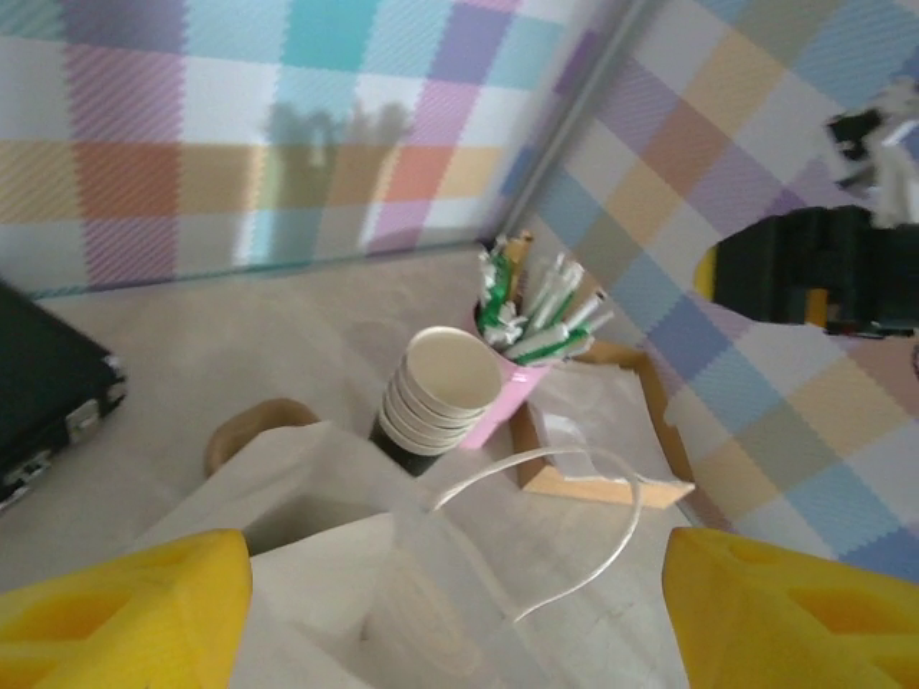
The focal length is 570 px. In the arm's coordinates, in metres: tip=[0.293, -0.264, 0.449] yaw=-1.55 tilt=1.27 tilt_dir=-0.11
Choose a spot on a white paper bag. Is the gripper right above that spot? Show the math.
White paper bag: pixel (309, 481)
Where the gripper would land: below the image
Gap right in the image ≈ 0.000 m
Gap up in the image ≈ 0.139 m
Image right, in the arm's axes = (cos(yaw), sin(yaw)) = (cos(-1.55), sin(-1.55)) = (0.021, -1.000)
Image up, in the arm's axes = (-sin(yaw), cos(yaw)) = (1.000, 0.021)
Move = gap right × image right + gap up × image up = 0.000 × (0.021, -1.000) + 0.139 × (1.000, 0.021) = (0.139, 0.003) m
Goal = tip + move = (0.293, -0.264) + (0.139, 0.003) = (0.432, -0.261) m
Length of the move = √(0.139² + 0.003²) = 0.139 m
Lined up (within 0.02 m)? 0.139 ≥ 0.02, so no
